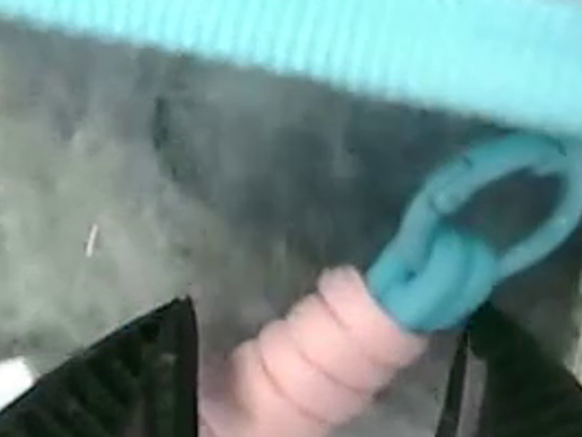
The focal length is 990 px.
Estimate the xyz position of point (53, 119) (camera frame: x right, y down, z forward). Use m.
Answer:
(-0.031, -0.013, 0.127)

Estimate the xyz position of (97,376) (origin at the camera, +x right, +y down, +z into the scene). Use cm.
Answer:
(-2.2, 1.8, 11.4)

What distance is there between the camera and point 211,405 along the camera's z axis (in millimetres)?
126

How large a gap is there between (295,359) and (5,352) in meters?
0.04

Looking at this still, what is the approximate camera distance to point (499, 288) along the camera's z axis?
0.440 ft

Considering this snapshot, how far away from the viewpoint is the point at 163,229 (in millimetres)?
131

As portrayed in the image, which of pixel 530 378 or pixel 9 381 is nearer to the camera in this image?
pixel 530 378

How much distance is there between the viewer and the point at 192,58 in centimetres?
12.4

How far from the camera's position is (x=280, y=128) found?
126mm

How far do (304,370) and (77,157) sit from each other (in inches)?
1.58

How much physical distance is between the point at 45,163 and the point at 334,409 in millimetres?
49

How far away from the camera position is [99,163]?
129 mm

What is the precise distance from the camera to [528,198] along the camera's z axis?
0.428 ft

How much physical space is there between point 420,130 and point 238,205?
0.084ft

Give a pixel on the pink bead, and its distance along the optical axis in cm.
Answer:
(293, 381), 12.2 cm

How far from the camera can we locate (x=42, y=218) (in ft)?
0.43
